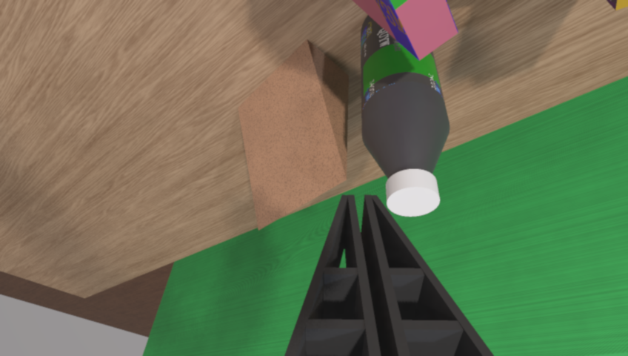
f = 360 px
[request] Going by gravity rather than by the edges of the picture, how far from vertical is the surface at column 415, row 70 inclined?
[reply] Approximately 0°.
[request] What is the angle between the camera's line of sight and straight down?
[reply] Approximately 52°.
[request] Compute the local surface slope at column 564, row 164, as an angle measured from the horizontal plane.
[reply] Approximately 90°.
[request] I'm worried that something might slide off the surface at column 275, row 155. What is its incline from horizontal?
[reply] Approximately 67°.
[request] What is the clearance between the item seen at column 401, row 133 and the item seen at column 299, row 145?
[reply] Approximately 3.1 centimetres.
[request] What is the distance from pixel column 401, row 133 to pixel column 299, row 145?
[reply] Approximately 12.7 centimetres.
